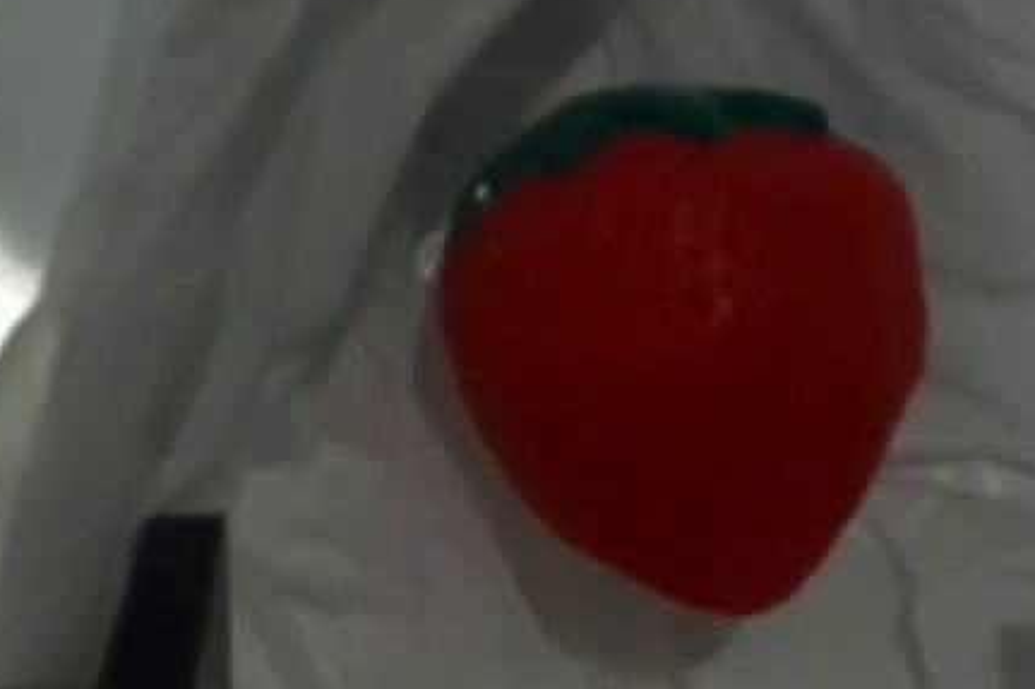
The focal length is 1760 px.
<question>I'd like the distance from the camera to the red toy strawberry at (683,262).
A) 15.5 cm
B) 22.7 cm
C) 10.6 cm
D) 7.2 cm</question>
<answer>A) 15.5 cm</answer>
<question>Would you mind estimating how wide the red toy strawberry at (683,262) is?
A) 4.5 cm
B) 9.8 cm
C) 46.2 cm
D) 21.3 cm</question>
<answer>A) 4.5 cm</answer>
